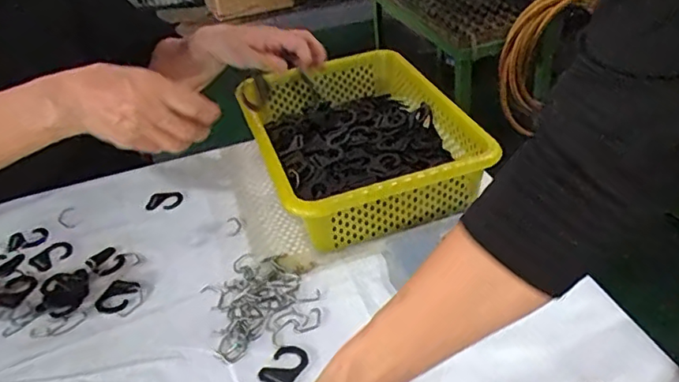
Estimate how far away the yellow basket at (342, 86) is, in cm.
75.8
